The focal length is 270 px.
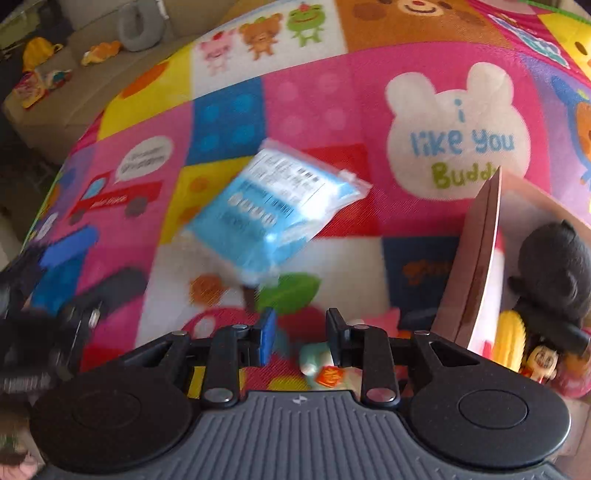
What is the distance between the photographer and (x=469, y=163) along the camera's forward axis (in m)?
0.212

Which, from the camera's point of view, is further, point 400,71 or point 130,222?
point 130,222

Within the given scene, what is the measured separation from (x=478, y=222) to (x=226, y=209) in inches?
7.12

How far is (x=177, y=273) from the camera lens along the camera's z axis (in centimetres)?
21.0

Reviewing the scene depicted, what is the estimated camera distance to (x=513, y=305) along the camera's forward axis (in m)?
0.167

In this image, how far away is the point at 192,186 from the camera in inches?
10.08

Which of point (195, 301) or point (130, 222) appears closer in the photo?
point (195, 301)

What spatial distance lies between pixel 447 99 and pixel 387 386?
0.834 ft

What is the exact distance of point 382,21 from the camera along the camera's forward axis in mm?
206

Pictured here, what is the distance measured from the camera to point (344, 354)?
99 mm

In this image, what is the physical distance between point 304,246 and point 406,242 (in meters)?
0.082

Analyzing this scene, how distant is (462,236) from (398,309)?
0.084 m

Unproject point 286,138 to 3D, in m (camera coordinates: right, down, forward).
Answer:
(-0.014, -0.113, 0.263)

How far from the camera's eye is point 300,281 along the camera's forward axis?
201mm

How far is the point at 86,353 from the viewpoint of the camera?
174 mm

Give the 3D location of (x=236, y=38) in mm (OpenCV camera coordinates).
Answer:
(-78, -257, 256)

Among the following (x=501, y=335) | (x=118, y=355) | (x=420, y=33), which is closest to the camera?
(x=501, y=335)

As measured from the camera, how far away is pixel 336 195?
188 mm

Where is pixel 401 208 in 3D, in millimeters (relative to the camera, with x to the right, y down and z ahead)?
(88, -36, 225)

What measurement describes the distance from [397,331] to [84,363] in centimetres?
25.9

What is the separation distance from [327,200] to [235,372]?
0.142m

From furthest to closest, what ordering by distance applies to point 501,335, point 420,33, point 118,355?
1. point 420,33
2. point 118,355
3. point 501,335

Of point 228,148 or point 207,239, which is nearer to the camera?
point 207,239
